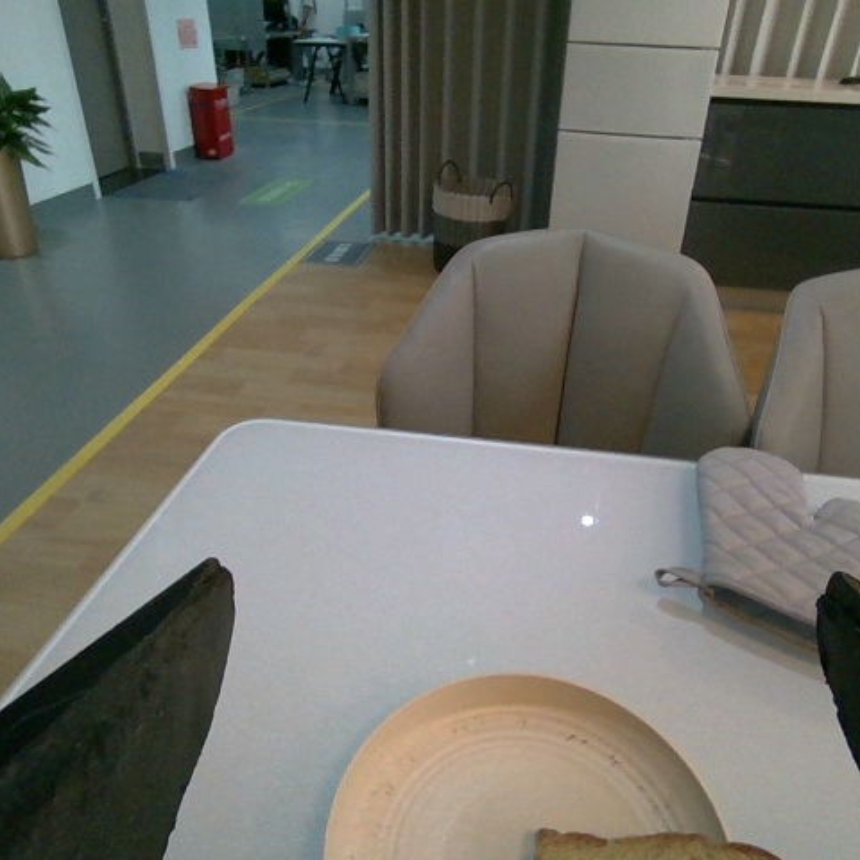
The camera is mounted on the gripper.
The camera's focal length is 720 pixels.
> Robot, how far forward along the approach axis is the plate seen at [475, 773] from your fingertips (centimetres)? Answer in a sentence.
Along the tool axis, the plate seen at [475, 773] sits beyond the tool tip by 20.3 cm.
